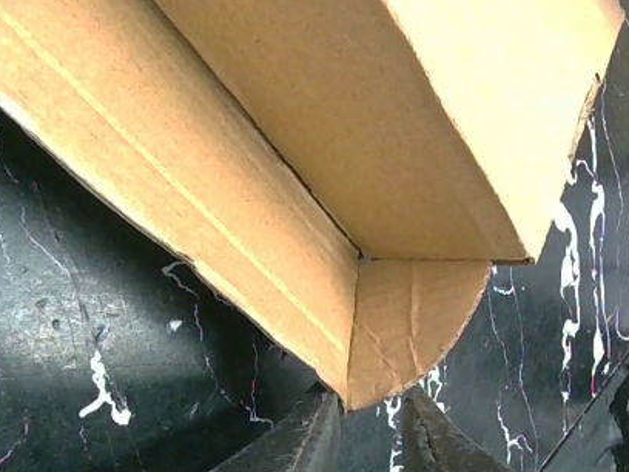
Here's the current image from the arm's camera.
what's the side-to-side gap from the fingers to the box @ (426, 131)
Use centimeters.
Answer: Right by 1.1 centimeters.
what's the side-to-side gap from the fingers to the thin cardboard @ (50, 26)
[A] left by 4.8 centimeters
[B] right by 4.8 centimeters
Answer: A
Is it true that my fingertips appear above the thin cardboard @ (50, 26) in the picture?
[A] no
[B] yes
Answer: A
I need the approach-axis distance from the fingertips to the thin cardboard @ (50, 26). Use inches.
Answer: 0.4 inches.
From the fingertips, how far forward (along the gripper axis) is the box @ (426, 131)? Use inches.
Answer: 0.6 inches.
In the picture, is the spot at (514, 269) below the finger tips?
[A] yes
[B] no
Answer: B
